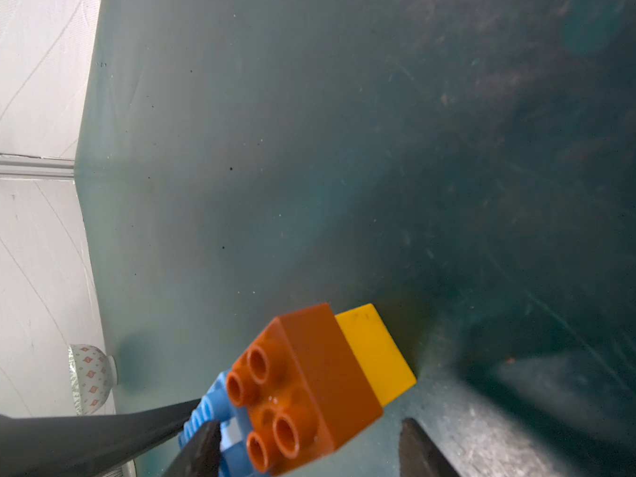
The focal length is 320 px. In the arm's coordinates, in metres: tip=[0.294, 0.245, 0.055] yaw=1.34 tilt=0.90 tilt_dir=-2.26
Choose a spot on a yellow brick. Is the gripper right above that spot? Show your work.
Yellow brick: at (375, 354)
Spot straight below the gripper: (300, 441)
Gap right in the image: about 0.001 m
Gap up in the image: about 0.017 m
Image right, in the arm's axes = (cos(yaw), sin(yaw)) = (cos(1.34), sin(1.34)) = (0.229, 0.973)
Image up, in the arm's axes = (-sin(yaw), cos(yaw)) = (-0.973, 0.229)
Move = gap right * image right + gap up * image up = 0.001 * (0.229, 0.973) + 0.017 * (-0.973, 0.229) = (-0.016, 0.005) m
Target = tip + move = (0.294, 0.245) + (-0.016, 0.005) = (0.278, 0.250) m
Distance to move = sqrt((-0.016)^2 + 0.005^2) = 0.017 m
Lined up (within 0.02 m)? 0.017 < 0.02, so yes
